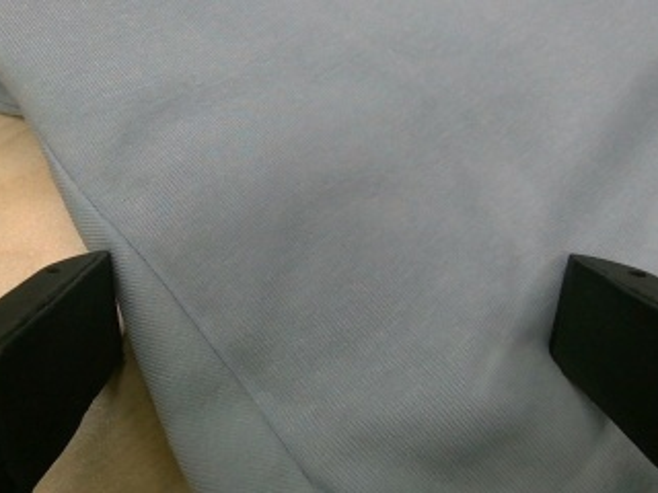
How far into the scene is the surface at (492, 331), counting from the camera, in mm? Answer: 91 millimetres from the camera.
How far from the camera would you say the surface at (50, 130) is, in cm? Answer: Roughly 8.7 centimetres.
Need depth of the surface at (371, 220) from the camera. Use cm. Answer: Roughly 9.5 centimetres.
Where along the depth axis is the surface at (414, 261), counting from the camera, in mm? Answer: Roughly 94 millimetres from the viewpoint.
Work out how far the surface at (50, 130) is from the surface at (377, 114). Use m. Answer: Roughly 0.070 metres.
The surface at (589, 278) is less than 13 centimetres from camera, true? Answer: yes
